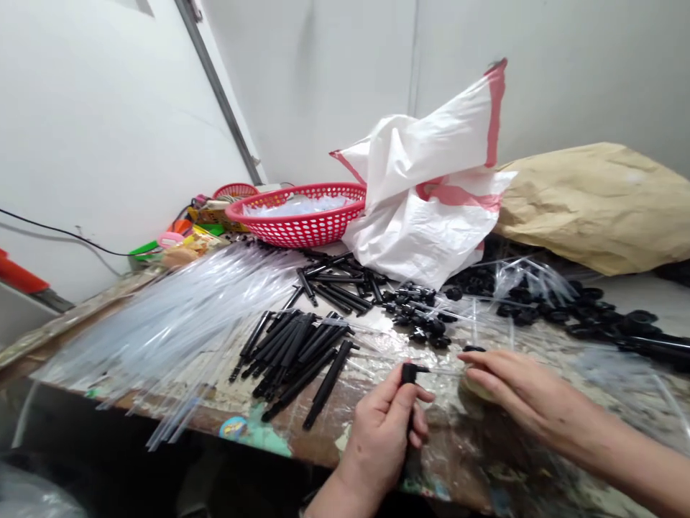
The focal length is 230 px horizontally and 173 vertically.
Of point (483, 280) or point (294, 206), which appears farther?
point (294, 206)

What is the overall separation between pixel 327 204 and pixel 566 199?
1.848 feet

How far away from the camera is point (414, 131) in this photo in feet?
1.542

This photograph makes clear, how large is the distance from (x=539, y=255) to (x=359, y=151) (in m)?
0.506

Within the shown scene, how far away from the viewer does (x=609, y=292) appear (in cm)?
40.8

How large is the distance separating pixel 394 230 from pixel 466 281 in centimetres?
20.5

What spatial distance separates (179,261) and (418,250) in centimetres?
57.2

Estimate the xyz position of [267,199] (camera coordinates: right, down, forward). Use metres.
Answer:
(-0.279, -0.284, 0.818)

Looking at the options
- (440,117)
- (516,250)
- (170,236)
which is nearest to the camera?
(440,117)

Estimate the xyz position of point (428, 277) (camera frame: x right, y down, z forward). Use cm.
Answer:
(16.2, 4.9, 44.6)

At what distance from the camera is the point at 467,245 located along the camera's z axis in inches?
17.54

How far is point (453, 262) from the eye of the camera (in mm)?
452

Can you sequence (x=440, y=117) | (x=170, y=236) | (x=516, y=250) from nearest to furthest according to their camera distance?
(x=440, y=117) → (x=516, y=250) → (x=170, y=236)

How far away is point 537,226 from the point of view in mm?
481

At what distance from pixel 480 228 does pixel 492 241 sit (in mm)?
168

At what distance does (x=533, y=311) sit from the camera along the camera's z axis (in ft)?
1.294

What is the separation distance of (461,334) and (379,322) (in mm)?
134

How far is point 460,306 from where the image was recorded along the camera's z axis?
0.408 m

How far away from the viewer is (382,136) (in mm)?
517

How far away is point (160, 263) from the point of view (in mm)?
565

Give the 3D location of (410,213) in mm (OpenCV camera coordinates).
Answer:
(133, -122, 469)

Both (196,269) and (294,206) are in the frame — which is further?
(294,206)
